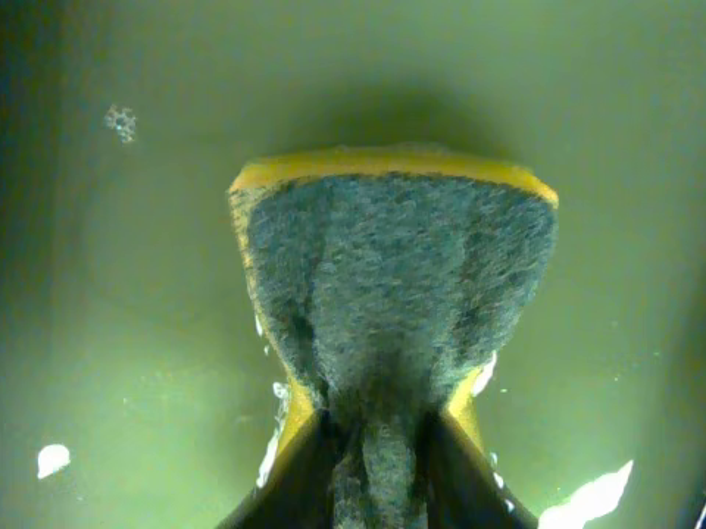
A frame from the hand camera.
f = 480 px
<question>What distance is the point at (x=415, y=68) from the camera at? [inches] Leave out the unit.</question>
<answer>3.6</answer>
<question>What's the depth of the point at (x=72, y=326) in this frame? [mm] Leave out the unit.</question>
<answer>107</answer>
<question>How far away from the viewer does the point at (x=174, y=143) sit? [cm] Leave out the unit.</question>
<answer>9.6</answer>
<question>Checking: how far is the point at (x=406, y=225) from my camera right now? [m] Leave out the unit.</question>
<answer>0.075</answer>
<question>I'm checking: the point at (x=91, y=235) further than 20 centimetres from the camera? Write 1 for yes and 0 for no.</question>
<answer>0</answer>
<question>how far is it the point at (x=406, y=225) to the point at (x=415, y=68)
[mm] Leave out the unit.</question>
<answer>35</answer>
